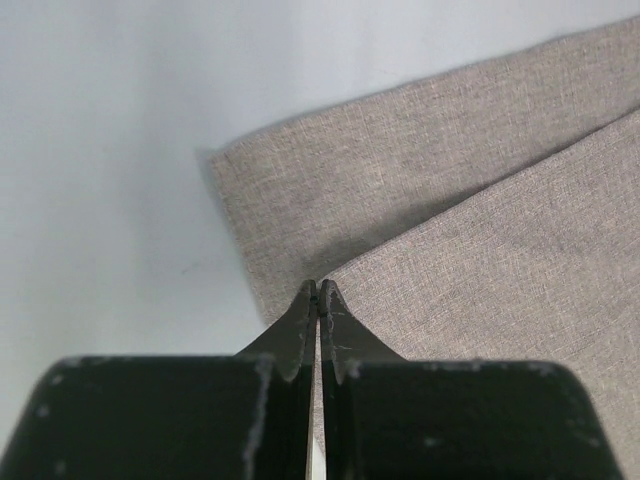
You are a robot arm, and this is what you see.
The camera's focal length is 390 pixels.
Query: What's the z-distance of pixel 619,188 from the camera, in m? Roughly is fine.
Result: Approximately 0.20 m
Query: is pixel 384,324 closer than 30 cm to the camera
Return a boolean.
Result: True
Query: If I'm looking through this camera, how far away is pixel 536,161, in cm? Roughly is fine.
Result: Approximately 19 cm
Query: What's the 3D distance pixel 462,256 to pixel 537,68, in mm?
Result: Approximately 92 mm
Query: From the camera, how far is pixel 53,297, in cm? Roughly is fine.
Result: Approximately 15 cm
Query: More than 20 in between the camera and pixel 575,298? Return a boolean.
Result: False
